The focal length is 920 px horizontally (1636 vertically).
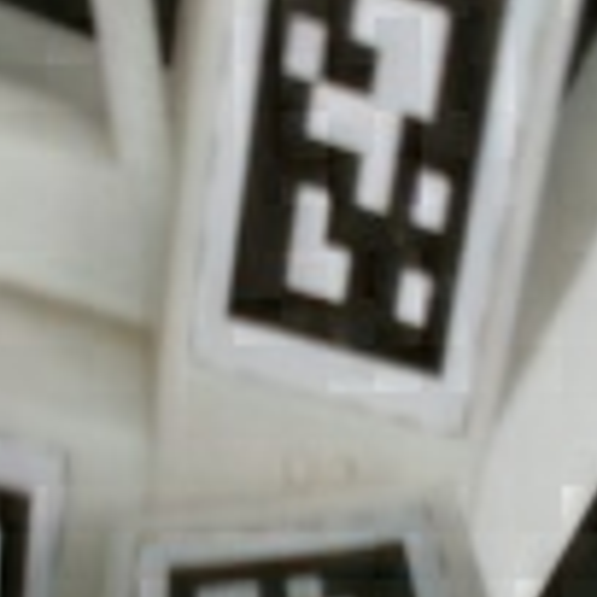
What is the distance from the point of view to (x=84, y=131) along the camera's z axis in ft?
0.376

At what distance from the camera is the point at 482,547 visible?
168 millimetres

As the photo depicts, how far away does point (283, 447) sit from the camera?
111 millimetres

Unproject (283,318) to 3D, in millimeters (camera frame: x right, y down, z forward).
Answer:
(-2, 1, 109)

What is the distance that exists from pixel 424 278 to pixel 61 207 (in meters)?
0.045

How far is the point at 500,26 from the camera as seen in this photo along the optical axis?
0.107 m

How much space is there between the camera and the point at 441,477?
4.49 inches

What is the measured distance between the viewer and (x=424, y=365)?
0.111 meters

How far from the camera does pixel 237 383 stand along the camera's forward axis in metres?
0.109

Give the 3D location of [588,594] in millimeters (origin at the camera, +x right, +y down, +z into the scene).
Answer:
(64, 37, 207)

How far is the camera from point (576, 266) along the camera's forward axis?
0.535 ft

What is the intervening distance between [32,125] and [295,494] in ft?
0.135

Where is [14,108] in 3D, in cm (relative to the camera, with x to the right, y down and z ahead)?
(-3.5, -1.3, 11.3)

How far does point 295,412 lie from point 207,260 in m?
0.015

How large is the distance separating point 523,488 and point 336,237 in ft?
0.240

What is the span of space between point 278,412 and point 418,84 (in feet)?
0.088

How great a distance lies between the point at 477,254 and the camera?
0.110 meters
